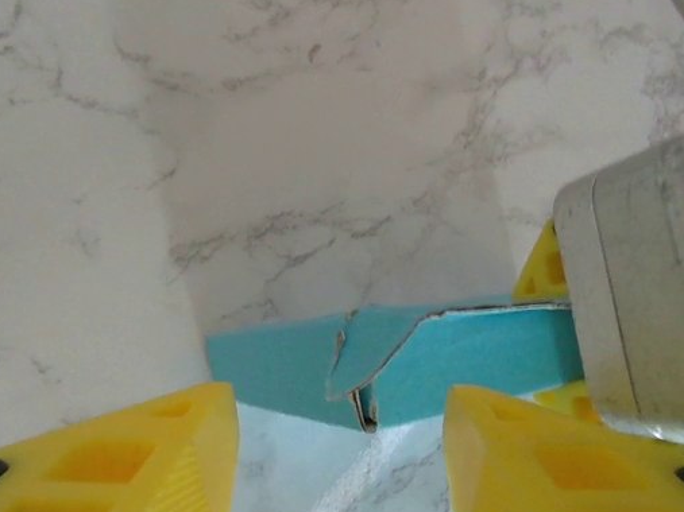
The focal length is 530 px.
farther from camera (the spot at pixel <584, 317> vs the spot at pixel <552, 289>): the spot at pixel <552, 289>
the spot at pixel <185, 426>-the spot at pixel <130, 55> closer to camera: the spot at pixel <185, 426>
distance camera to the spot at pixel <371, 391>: 12.7 cm
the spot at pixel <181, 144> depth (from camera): 25.6 cm
